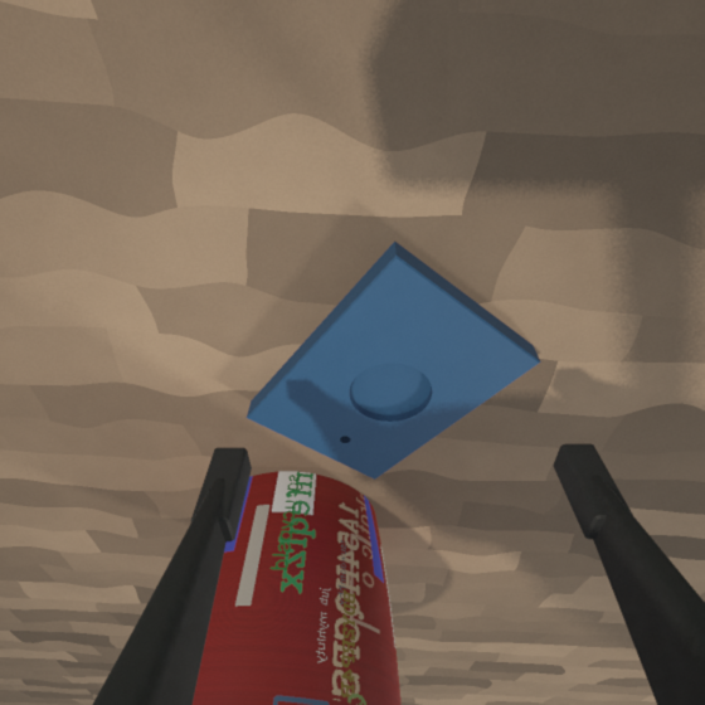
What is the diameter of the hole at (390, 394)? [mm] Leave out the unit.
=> 29
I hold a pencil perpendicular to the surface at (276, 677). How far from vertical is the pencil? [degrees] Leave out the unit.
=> 88
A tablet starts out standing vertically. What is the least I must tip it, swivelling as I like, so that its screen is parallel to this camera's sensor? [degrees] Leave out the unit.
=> 50
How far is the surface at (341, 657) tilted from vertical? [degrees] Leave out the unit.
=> 3
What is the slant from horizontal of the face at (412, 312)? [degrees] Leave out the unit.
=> 0
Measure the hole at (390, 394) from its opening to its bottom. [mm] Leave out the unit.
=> 3
